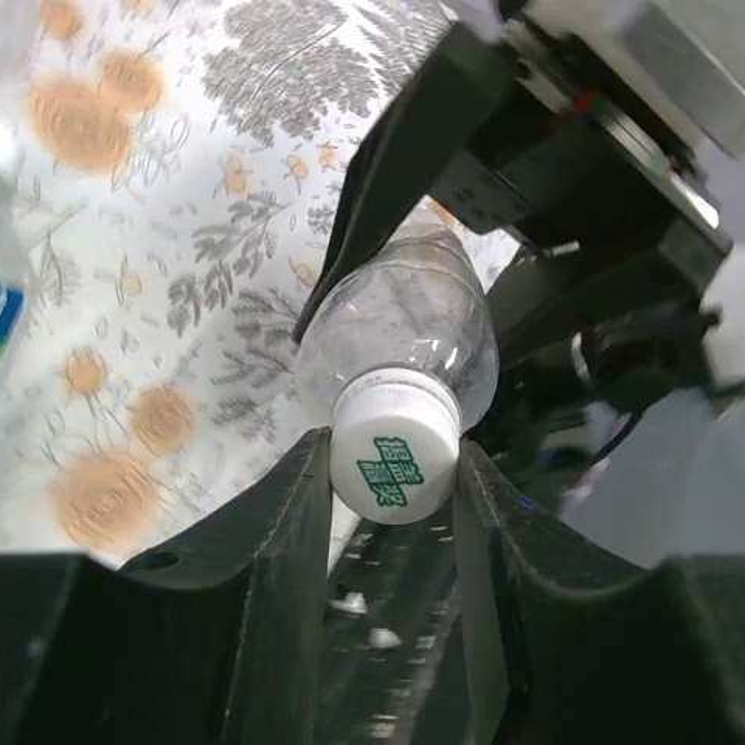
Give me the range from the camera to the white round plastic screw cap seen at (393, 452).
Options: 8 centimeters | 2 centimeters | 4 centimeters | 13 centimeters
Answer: 13 centimeters
